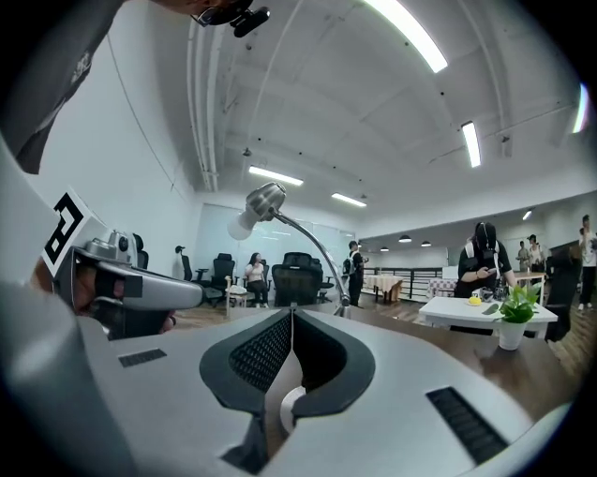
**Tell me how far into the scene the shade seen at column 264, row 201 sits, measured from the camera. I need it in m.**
0.22 m

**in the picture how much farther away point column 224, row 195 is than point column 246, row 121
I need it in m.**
1.09 m

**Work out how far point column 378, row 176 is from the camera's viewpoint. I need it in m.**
3.59 m

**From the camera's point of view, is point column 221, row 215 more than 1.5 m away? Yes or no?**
yes

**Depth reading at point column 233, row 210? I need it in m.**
3.38 m

